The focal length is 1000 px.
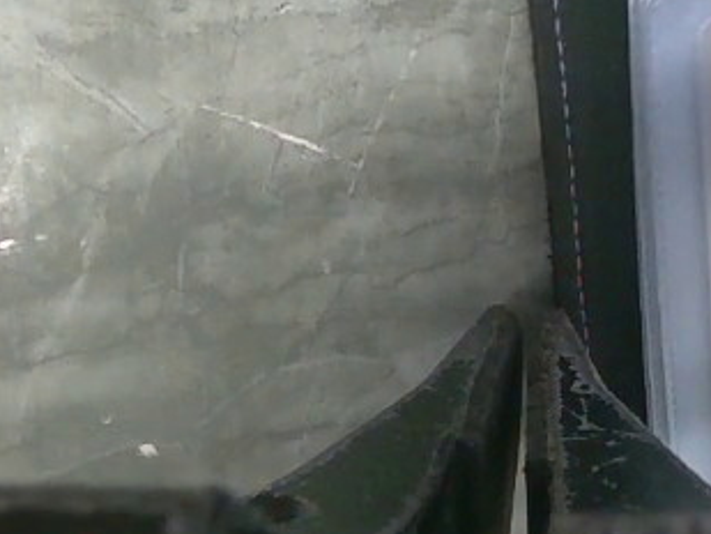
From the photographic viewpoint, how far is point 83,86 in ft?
0.436

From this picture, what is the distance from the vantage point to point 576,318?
14.6 centimetres

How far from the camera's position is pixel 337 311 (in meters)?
0.148

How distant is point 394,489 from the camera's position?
0.270 feet

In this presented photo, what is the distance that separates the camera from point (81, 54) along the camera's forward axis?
0.430 feet

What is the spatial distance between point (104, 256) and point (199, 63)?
2.9cm

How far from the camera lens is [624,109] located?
0.133 metres

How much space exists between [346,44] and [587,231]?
0.043 m

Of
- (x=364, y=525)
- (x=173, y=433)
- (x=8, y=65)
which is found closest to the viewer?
(x=364, y=525)

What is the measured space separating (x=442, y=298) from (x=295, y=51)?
4.2 cm

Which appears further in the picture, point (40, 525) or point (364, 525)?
point (364, 525)

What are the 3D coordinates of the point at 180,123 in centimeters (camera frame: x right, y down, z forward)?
(-2.2, -1.9, 13.6)

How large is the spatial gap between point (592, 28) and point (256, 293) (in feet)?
0.196

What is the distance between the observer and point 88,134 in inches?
5.33

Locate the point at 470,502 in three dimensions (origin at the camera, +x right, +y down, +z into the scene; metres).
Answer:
(0.010, 0.021, 0.089)

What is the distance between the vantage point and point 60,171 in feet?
0.450

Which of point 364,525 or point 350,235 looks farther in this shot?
point 350,235

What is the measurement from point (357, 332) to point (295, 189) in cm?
2.4

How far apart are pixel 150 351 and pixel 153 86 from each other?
38 millimetres

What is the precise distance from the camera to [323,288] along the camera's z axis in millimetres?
147

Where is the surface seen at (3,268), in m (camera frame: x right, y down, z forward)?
(-0.045, 0.000, 0.142)

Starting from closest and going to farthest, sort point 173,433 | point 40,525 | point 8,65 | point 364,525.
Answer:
point 40,525, point 364,525, point 8,65, point 173,433
